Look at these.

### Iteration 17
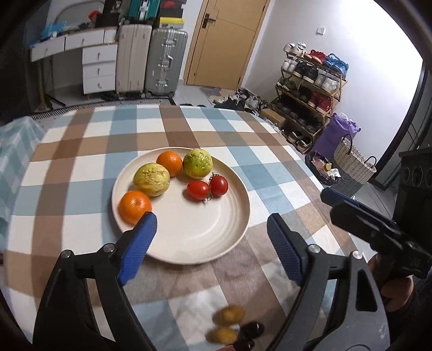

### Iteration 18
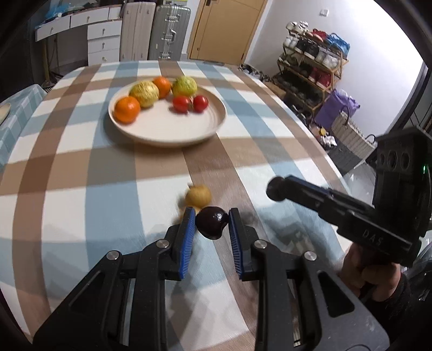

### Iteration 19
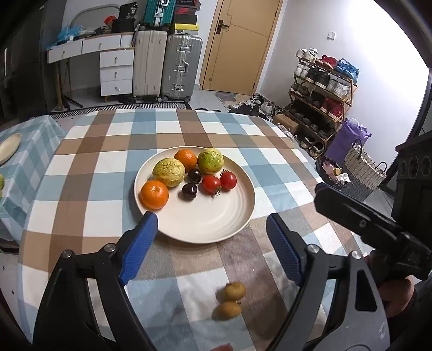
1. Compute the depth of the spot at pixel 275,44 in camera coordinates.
Maybe 1.891m.
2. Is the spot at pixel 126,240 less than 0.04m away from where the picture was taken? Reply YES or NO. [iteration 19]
NO
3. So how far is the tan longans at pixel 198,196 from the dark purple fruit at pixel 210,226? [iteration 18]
That's roughly 0.049m.
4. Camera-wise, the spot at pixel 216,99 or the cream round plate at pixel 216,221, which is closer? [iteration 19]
Looks like the cream round plate at pixel 216,221.
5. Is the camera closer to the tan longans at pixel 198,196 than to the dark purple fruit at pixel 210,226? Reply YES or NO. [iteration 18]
NO
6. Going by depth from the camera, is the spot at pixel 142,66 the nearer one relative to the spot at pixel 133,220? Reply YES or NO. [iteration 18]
NO
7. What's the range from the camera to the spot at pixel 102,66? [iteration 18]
It's about 0.370m away.
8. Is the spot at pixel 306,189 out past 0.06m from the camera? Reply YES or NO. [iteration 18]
YES
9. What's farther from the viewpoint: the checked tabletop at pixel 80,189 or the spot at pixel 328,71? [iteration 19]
My answer is the spot at pixel 328,71.
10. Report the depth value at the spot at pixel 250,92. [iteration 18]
About 0.436m.
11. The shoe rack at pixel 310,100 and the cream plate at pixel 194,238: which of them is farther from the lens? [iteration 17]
It's the shoe rack.
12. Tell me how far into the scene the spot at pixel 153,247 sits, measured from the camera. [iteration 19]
The spot at pixel 153,247 sits about 0.198m away.
